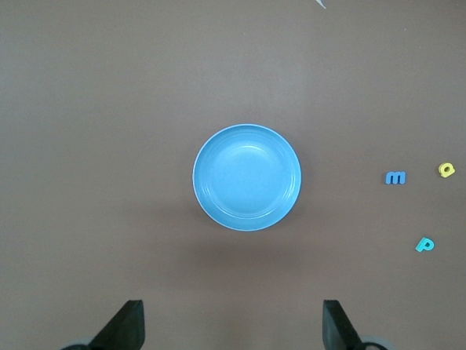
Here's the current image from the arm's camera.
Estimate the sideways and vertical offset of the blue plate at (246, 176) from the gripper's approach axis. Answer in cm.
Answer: 0.3 centimetres left, 5.4 centimetres up.
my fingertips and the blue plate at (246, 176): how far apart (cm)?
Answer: 41.5 centimetres.
